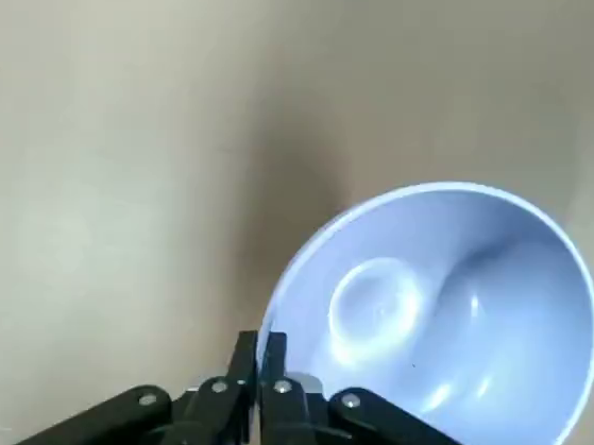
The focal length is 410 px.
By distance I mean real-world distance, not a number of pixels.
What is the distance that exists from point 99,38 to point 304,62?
12.4 centimetres

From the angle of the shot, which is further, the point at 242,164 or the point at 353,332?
the point at 242,164

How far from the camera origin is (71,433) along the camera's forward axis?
0.09 m

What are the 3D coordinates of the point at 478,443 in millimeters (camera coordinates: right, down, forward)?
(75, 92, 172)

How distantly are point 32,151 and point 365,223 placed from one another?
0.21 meters

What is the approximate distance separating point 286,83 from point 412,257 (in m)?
0.13

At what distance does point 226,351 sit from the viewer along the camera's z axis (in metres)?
0.27

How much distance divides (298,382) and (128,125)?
0.663ft

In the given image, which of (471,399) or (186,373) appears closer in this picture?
(471,399)

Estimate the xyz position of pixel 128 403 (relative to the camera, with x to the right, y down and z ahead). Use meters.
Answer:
(-0.042, 0.045, 0.100)

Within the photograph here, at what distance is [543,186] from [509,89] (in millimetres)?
65

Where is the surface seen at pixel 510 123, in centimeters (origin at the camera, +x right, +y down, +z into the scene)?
(13.2, -6.1, 25.7)

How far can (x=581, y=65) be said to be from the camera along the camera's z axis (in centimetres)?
25.3

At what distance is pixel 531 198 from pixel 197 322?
0.756 feet

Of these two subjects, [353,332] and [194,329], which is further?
[194,329]

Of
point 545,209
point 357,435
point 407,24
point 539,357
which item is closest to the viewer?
point 357,435

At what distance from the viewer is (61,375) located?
27.2 centimetres

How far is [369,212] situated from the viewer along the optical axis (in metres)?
0.16

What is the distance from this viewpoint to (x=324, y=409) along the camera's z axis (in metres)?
0.10

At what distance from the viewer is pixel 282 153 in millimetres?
255

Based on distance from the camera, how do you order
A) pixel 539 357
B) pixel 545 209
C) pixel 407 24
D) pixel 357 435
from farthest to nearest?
pixel 545 209 → pixel 407 24 → pixel 539 357 → pixel 357 435

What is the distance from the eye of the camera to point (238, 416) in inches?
4.28

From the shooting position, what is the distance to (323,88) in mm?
250
